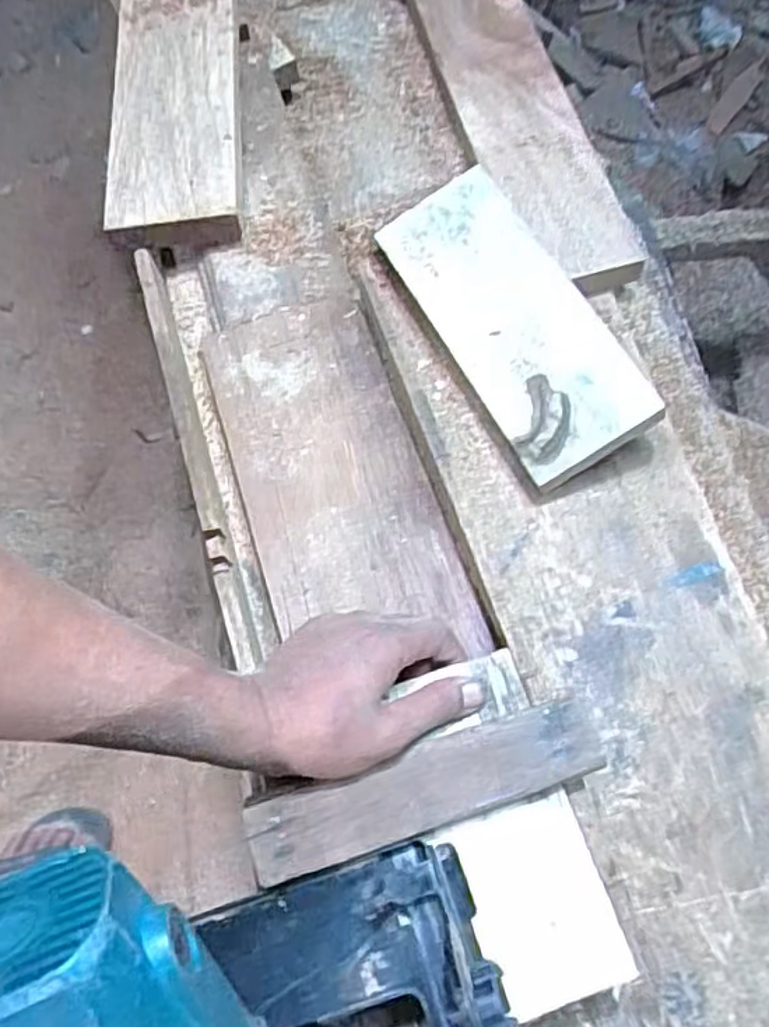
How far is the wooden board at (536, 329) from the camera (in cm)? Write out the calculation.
Endpoints: (434, 190), (611, 454)
Actual span ≈ 25.4 cm
Apparent span = sqrt((611 - 434)^2 + (454 - 190)^2) = 318 px
Focal length ≈ 800 px
Distance = focal length * actual span / apparent span = 800 * 25.4 / 318 = 63.9 cm
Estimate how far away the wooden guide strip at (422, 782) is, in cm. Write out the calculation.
Endpoints: (248, 847), (594, 727)
Actual span ≈ 19.6 cm
Apparent span = sqrt((594 - 248)^2 + (847 - 727)^2) = 366 px
Distance = focal length * actual span / apparent span = 800 * 19.6 / 366 = 42.8 cm
